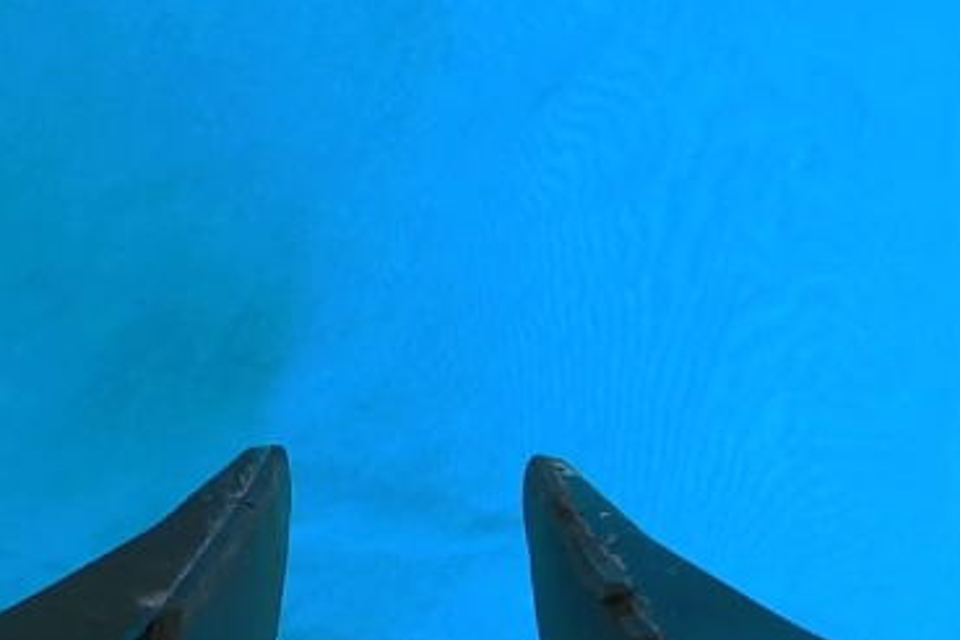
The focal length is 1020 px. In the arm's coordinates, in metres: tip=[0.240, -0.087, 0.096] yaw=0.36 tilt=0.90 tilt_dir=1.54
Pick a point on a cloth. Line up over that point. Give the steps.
Cloth: pixel (724, 118)
Spot straight below the gripper: (239, 421)
Offset right in the picture ~ 0.137 m
Offset up in the picture ~ 0.080 m
Picture right, in the arm's axes = (cos(yaw), sin(yaw)) = (cos(0.36), sin(0.36)) = (0.936, 0.352)
Picture up, in the arm's axes = (-sin(yaw), cos(yaw)) = (-0.352, 0.936)
Move = offset right * picture right + offset up * picture up = 0.137 * (0.936, 0.352) + 0.080 * (-0.352, 0.936) = (0.100, 0.123) m
New position = tip + move = (0.240, -0.087) + (0.100, 0.123) = (0.340, 0.036) m
Length of the move = sqrt(0.100**2 + 0.123**2) = 0.159 m
Lined up before the move (within 0.02 m)? 0.159 >= 0.02, so no
